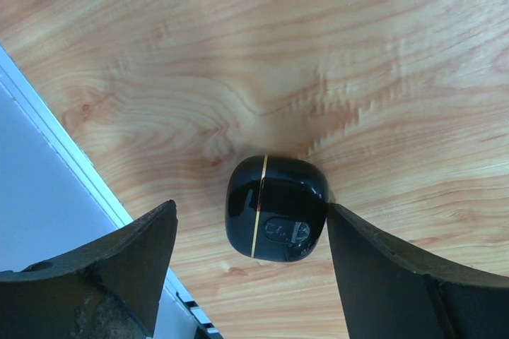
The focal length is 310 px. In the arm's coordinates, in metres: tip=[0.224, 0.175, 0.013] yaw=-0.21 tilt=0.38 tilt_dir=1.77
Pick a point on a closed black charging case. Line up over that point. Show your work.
Closed black charging case: pixel (277, 207)
Where the gripper would land: (252, 208)
Gap right in the image: about 0.014 m
Gap up in the image: about 0.013 m
Image right, in the arm's axes = (cos(yaw), sin(yaw)) = (cos(-0.21), sin(-0.21)) = (0.978, -0.208)
Image up, in the arm's axes = (-sin(yaw), cos(yaw)) = (0.208, 0.978)
Move = gap right * image right + gap up * image up = 0.014 * (0.978, -0.208) + 0.013 * (0.208, 0.978) = (0.016, 0.010) m
Target = tip + move = (0.224, 0.175) + (0.016, 0.010) = (0.240, 0.185) m
Length of the move = sqrt(0.016^2 + 0.010^2) = 0.019 m
Lined up before the move (within 0.02 m)? 0.019 < 0.02, so yes
